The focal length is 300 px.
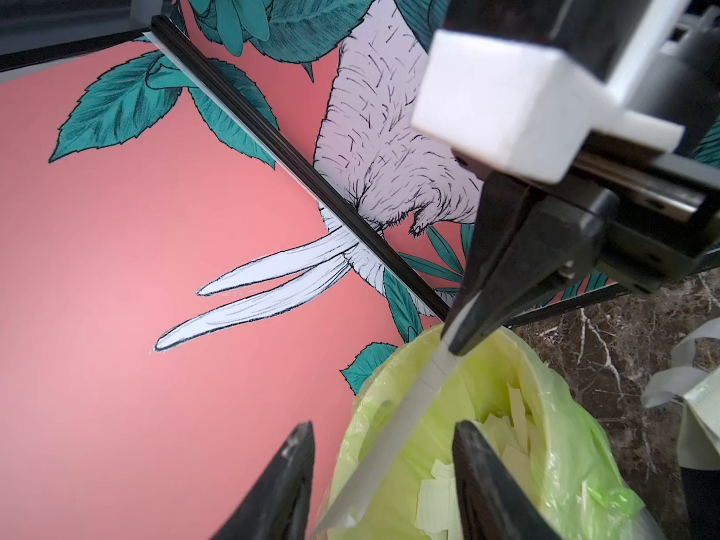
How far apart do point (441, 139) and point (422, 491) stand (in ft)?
1.532

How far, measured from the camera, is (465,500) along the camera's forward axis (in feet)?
0.276

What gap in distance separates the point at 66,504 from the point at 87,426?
0.071 meters

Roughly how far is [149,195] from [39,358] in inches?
10.26

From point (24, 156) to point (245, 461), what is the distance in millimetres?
515

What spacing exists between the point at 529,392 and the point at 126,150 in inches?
26.43

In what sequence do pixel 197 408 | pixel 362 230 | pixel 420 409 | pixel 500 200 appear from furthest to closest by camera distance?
pixel 362 230 → pixel 197 408 → pixel 420 409 → pixel 500 200

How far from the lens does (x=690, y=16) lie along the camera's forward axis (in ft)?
0.323

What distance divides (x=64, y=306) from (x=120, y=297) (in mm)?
56

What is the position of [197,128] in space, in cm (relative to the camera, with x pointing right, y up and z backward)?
(-32.2, 26.6, -62.5)

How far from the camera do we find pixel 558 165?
0.065 m

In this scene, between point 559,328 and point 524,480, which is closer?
point 524,480

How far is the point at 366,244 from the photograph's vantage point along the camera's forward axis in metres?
0.772

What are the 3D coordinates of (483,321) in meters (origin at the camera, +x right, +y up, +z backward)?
(0.055, -0.021, -0.132)

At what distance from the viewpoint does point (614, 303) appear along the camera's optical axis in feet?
1.754

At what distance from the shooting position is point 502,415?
423mm

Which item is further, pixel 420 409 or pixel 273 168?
pixel 273 168

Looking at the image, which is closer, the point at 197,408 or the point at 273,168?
the point at 197,408

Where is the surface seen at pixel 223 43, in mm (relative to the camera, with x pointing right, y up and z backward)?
(-268, 421, -611)

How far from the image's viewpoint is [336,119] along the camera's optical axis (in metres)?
0.617

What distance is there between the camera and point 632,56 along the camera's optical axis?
5.6 centimetres

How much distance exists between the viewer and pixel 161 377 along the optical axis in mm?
450

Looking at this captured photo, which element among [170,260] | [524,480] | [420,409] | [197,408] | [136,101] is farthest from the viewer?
[136,101]
